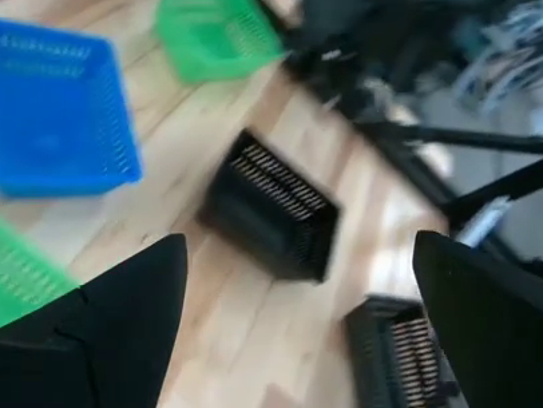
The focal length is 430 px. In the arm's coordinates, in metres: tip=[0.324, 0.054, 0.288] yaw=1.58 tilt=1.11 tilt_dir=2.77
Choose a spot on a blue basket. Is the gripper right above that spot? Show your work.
Blue basket: at (62, 146)
Going straight down, the gripper lands at: (22, 405)
Offset right in the picture ≈ -0.032 m (as if seen from straight overhead; perspective puts the point's pixel right of the landing spot)
Offset up in the picture ≈ 0.214 m
Picture right, in the arm's axes = (cos(yaw), sin(yaw)) = (cos(1.58), sin(1.58)) = (-0.009, 1.000)
Picture up, in the arm's axes = (-sin(yaw), cos(yaw)) = (-1.000, -0.009)
Move = offset right × picture right + offset up × picture up = -0.032 × (-0.009, 1.000) + 0.214 × (-1.000, -0.009) = (-0.214, -0.034) m
Goal = tip + move = (0.324, 0.054) + (-0.214, -0.034) = (0.110, 0.020) m
Length of the move = √((-0.214)² + (-0.034)²) = 0.217 m
Lined up (within 0.02 m)? 0.217 ≥ 0.02, so no
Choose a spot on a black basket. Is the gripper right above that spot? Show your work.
Black basket: at (266, 210)
Going straight down, the gripper lands at: (22, 405)
Offset right in the picture ≈ 0.207 m
Offset up in the picture ≈ 0.230 m
Picture right, in the arm's axes = (cos(yaw), sin(yaw)) = (cos(1.58), sin(1.58)) = (-0.009, 1.000)
Picture up, in the arm's axes = (-sin(yaw), cos(yaw)) = (-1.000, -0.009)
Move = offset right × picture right + offset up × picture up = 0.207 × (-0.009, 1.000) + 0.230 × (-1.000, -0.009) = (-0.232, 0.205) m
Goal = tip + move = (0.324, 0.054) + (-0.232, 0.205) = (0.092, 0.259) m
Length of the move = √((-0.232)² + 0.205²) = 0.310 m
Lined up (within 0.02 m)? 0.310 ≥ 0.02, so no
